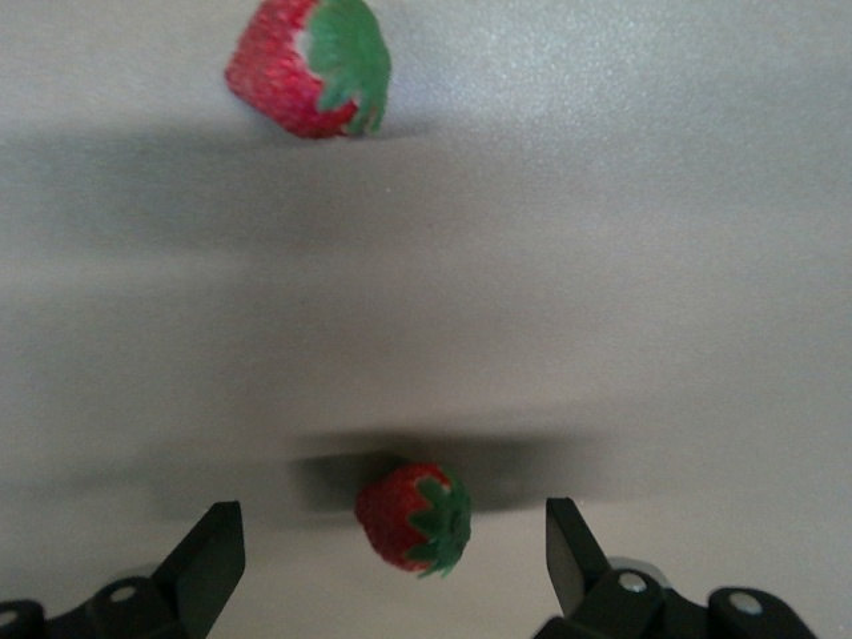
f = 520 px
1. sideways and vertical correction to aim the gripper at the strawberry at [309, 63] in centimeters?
Left 1.4 cm / up 11.8 cm.
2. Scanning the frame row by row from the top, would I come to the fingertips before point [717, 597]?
Yes.
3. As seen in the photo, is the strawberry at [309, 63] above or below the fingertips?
Above.
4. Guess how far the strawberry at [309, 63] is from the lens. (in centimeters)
10.3 cm.
